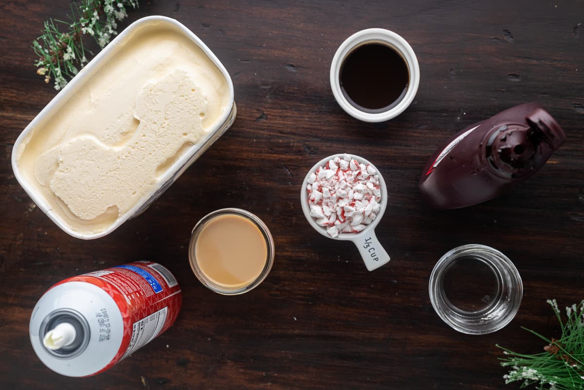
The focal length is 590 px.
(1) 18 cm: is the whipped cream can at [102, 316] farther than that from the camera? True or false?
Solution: True.
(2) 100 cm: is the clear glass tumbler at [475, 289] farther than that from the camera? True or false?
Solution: False.
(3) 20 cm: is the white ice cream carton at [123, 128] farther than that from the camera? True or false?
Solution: True.
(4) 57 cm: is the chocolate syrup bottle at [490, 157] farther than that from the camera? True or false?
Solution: False.
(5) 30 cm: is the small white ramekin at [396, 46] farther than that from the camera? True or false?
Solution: True.
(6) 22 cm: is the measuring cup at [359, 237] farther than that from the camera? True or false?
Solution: True.
